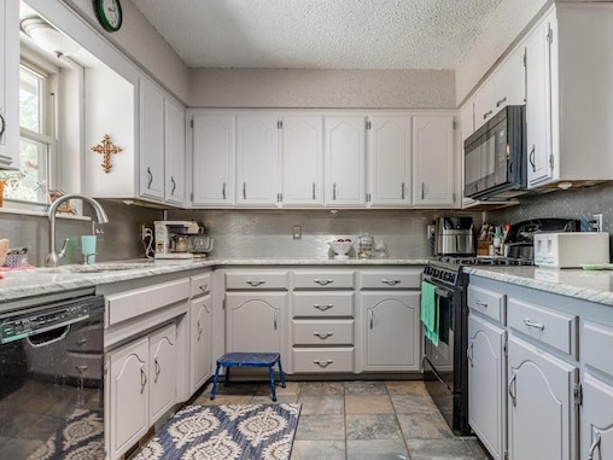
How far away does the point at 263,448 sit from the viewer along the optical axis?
82.9 inches

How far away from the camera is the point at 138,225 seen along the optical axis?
134 inches

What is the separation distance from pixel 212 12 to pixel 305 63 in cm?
98

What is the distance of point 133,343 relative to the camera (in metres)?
1.95

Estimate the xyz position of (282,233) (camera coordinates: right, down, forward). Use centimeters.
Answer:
(-22, 4, 383)

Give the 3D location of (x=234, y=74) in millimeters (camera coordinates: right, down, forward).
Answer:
(-615, -1329, 3593)

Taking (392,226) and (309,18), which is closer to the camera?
(309,18)

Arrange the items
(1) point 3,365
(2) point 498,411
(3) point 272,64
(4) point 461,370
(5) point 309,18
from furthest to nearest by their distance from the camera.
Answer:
(3) point 272,64, (5) point 309,18, (4) point 461,370, (2) point 498,411, (1) point 3,365

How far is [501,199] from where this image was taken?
3021mm

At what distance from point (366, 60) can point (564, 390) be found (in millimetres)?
2867

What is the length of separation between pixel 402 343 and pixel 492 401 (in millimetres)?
1309

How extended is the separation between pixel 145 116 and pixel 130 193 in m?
0.56

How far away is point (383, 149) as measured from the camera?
3.54m

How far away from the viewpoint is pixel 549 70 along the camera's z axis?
2.09 meters

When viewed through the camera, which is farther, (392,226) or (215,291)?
(392,226)

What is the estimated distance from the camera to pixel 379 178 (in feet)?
11.6

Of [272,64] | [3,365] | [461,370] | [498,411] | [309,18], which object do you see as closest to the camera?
[3,365]

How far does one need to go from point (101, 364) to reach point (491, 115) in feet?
8.90

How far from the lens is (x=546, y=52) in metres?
2.12

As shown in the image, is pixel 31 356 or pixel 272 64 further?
pixel 272 64

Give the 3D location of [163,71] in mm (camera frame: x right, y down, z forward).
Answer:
(-1041, -1148, 3056)

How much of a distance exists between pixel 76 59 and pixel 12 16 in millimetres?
791

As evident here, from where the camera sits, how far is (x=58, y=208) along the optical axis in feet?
7.78
